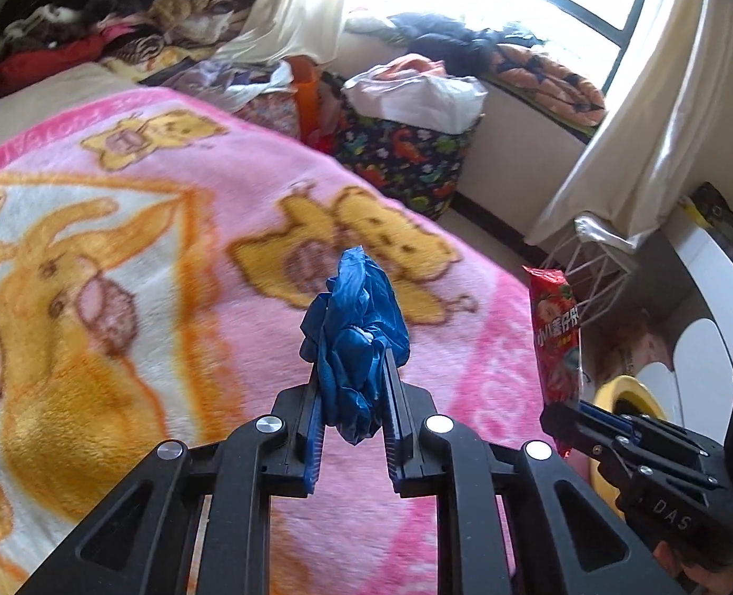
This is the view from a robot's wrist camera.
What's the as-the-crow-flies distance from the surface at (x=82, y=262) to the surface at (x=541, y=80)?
1.515 m.
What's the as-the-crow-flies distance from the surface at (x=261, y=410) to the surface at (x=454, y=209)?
1.487 m.
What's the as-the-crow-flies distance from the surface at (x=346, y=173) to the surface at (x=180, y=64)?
1.268 m.
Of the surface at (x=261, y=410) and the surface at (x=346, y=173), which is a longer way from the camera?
The surface at (x=346, y=173).
